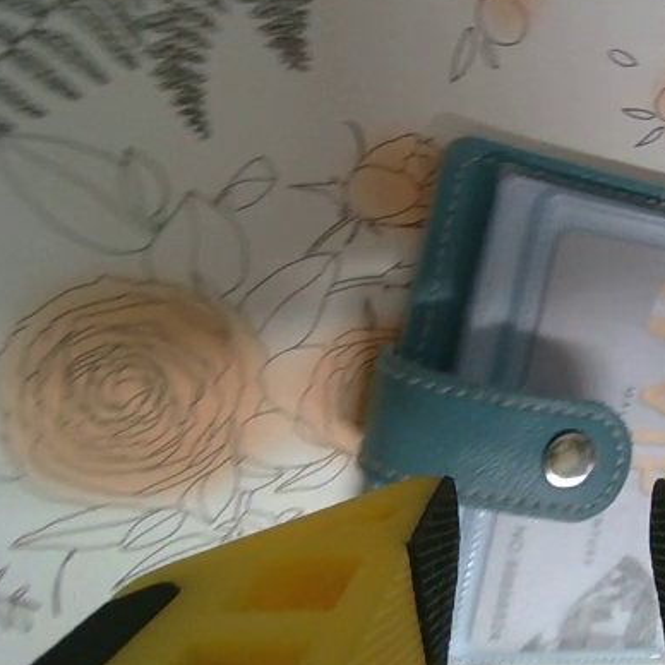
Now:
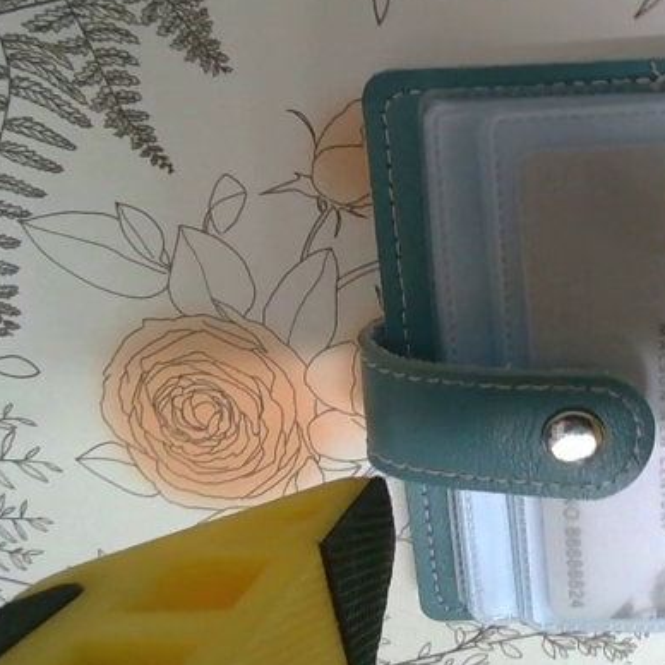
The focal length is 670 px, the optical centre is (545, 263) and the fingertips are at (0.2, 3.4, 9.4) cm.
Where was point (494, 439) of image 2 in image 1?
[501, 455]
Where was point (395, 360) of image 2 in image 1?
[423, 373]
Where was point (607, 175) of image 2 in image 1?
[615, 258]
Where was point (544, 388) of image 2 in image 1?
[555, 411]
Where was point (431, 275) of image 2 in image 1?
[465, 307]
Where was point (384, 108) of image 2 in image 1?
[466, 163]
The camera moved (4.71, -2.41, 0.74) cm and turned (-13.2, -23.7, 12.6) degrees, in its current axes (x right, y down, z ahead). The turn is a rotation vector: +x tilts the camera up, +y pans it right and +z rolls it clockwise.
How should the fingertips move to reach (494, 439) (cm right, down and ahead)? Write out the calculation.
Match in image 1: (501, 455)
Lens distortion: small
With the camera's turn undone = (501, 455) rotated by (13.2, 23.7, -12.6) degrees = (812, 276)
Shift in x = 812 − 494 = 318 px
Pixels from centre = 812 − 545 = 267 px
Depth = (focal length × move right − pixels from centre × move ahead) / shift = (670 × 4.71 − 267 × 0.74) / 318 = (3155.7 − 197.58) / 318 = 2958.12 / 318 = 9.3 cm
Right of the camera = (x − centre x) × depth / focal length = (494 − 545) × 9.3 / 670 = -0.7 cm
Down from the camera = (y − centre y) × depth / focal length = (439 − 263) × 9.3 / 670 = 2.4 cm
Offset = (right, down, depth) − fingertips = (-0.7, 2.4, 9.3) − (0.2, 3.4, 9.4) = (-0.9, -1.0, -0.1) cm
If I closed now, would that point be between the fingertips? yes
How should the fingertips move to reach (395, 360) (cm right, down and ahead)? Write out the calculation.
Match in image 1: (423, 373)
Lens distortion: small
With the camera's turn undone = (423, 373) rotated by (13.2, 23.7, -12.6) degrees = (713, 210)
Shift in x = 713 − 395 = 318 px
Pixels from centre = 713 − 545 = 168 px
Depth = (focal length × move right − pixels from centre × move ahead) / shift = (670 × 4.71 − 168 × 0.74) / 318 = (3155.7 − 124.32) / 318 = 3031.38 / 318 = 9.5 cm
Right of the camera = (x − centre x) × depth / focal length = (395 − 545) × 9.5 / 670 = -2.1 cm
Down from the camera = (y − centre y) × depth / focal length = (360 − 263) × 9.5 / 670 = 1.4 cm
Offset = (right, down, depth) − fingertips = (-2.1, 1.4, 9.5) − (0.2, 3.4, 9.4) = (-2.3, -2.0, 0.1) cm
If I closed now, would that point be between the fingertips? maybe
